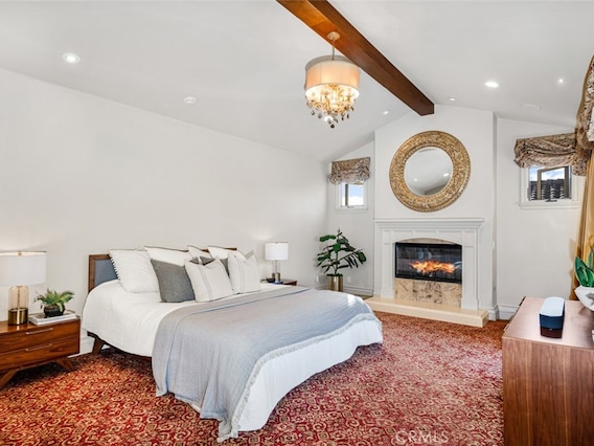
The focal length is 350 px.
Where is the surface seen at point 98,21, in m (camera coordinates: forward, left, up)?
(2.72, 1.51, 1.53)

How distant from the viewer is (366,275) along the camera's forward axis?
261 inches

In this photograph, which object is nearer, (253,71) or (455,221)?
(253,71)

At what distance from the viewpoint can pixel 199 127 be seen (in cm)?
481

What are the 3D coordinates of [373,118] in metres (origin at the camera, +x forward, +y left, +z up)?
(5.57, -1.21, 1.64)

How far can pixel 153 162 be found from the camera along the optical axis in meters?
4.31

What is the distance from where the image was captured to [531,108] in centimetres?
428

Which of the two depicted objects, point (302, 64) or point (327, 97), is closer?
point (327, 97)

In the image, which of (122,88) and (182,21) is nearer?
(182,21)

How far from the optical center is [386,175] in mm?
5915

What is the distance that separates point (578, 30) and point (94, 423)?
4192 mm

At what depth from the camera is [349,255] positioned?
6543mm

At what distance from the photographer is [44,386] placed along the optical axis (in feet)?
9.48

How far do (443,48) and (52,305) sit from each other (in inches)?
166

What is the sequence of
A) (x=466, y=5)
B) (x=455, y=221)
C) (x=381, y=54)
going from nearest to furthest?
(x=466, y=5)
(x=381, y=54)
(x=455, y=221)

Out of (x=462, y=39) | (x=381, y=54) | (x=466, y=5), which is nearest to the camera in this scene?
(x=466, y=5)

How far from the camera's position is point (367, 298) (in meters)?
6.00

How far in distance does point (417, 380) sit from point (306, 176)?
14.0 ft

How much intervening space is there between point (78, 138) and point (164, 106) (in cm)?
99

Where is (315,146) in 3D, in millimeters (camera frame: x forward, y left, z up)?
(6168, -322, 1339)

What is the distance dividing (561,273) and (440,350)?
7.70 ft

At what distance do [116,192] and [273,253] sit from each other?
2.28 metres

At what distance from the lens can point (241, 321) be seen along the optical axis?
265cm
